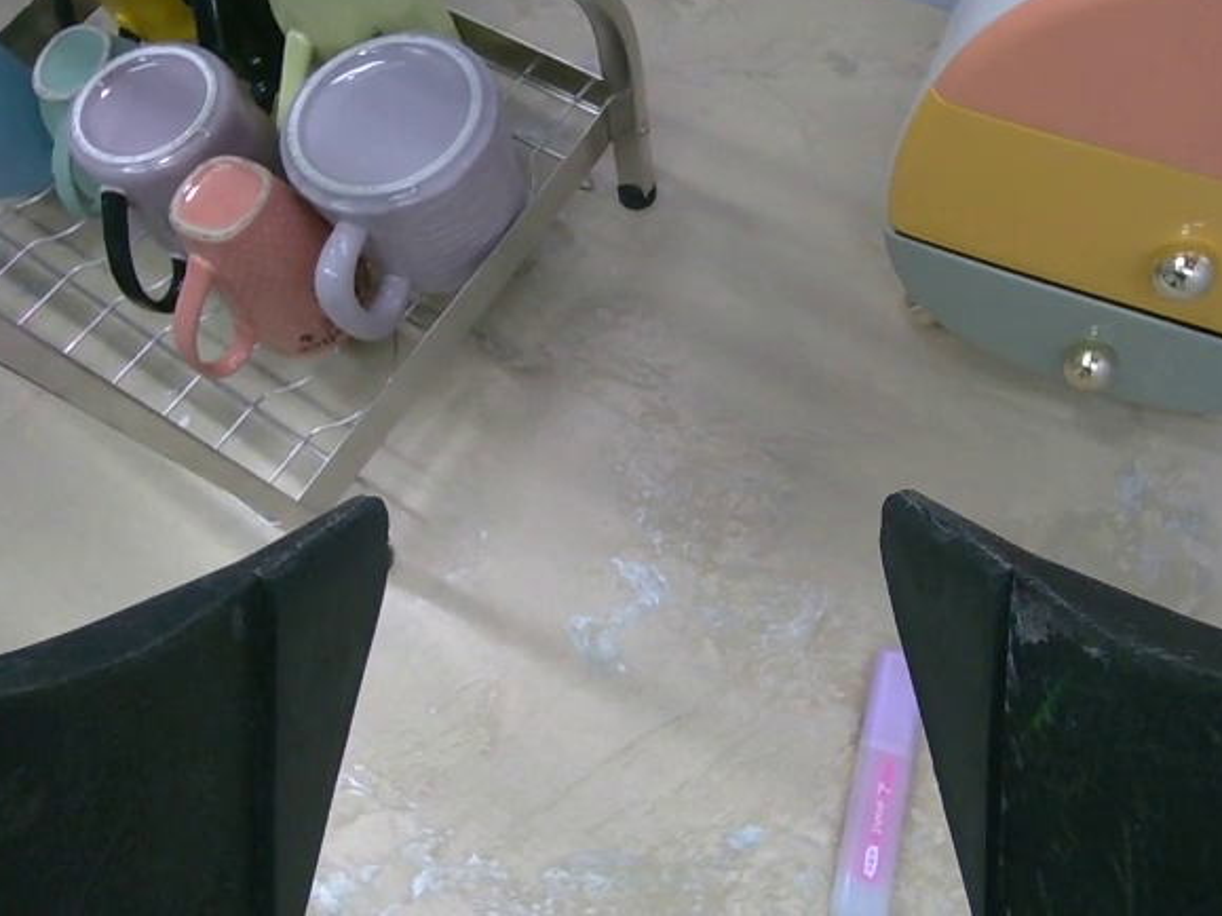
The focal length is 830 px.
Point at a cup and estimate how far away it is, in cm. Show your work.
Position in the image: (163, 108)
Edge pixels: (103, 232), (225, 65)
Apparent size = sqrt((225 - 103)^2 + (232 - 65)^2) = 207 px
Actual size: about 9.8 cm
Depth = focal length * actual size / apparent size = 830 * 9.8 / 207 = 39.3 cm
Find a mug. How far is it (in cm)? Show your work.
Position in the image: (397, 140)
Edge pixels: (356, 46), (441, 291)
Apparent size = sqrt((441 - 356)^2 + (291 - 46)^2) = 259 px
Actual size: about 12.0 cm
Depth = focal length * actual size / apparent size = 830 * 12.0 / 259 = 38.5 cm
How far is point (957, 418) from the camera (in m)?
0.438
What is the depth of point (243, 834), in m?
0.095
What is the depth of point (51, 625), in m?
0.437
